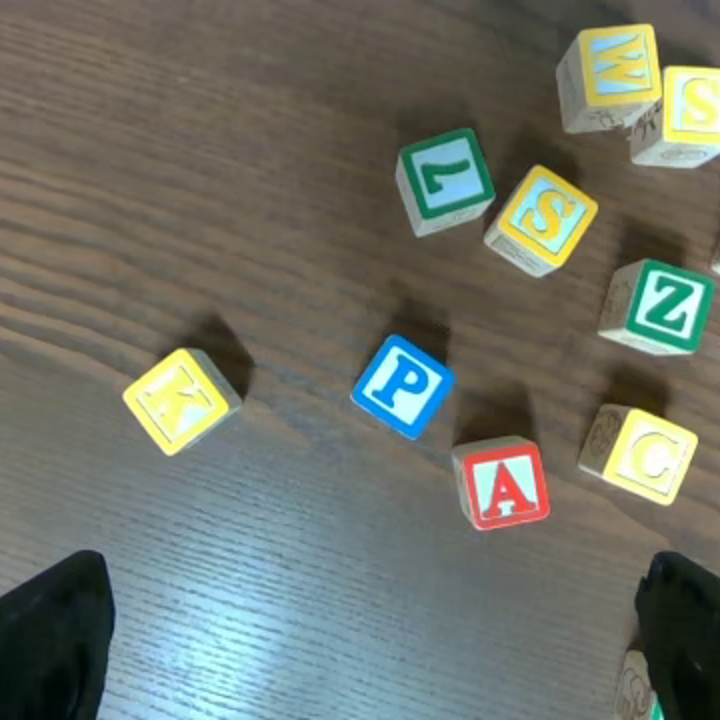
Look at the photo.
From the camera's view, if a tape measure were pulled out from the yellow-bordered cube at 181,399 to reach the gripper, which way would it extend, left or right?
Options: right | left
right

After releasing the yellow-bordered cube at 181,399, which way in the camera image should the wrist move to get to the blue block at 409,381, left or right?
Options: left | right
right

